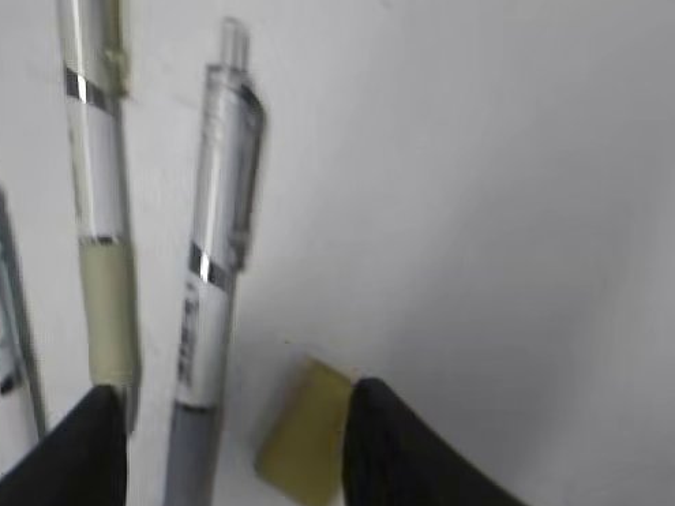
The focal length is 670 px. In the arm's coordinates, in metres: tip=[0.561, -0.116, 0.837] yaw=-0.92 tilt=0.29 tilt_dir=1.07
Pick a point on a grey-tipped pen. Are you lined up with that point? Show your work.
Grey-tipped pen: at (206, 307)
Going straight down, the gripper lands at: (256, 366)
Gap right in the picture: about -0.013 m
Gap up in the picture: about 0.015 m
Picture right, in the arm's axes = (cos(yaw), sin(yaw)) = (cos(-0.92), sin(-0.92)) = (0.606, -0.796)
Picture up, in the arm's axes = (-sin(yaw), cos(yaw)) = (0.796, 0.606)
Move = gap right * picture right + gap up * picture up = -0.013 * (0.606, -0.796) + 0.015 * (0.796, 0.606) = (0.004, 0.019) m
New position = tip + move = (0.561, -0.116) + (0.004, 0.019) = (0.565, -0.097) m
Length of the move = sqrt(0.004^2 + 0.019^2) = 0.019 m
Lined up (within 0.02 m)? 0.019 < 0.02, so yes
